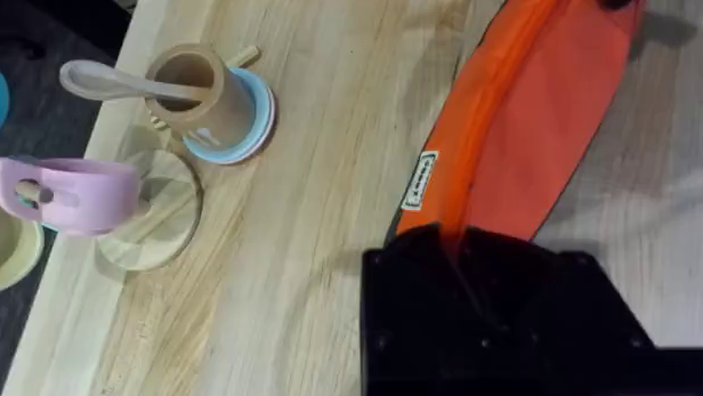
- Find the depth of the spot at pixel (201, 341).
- 31.0 centimeters
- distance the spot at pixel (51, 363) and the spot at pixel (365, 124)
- 32.2 centimeters
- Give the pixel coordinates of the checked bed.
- not in view
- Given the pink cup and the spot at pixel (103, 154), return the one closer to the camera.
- the pink cup
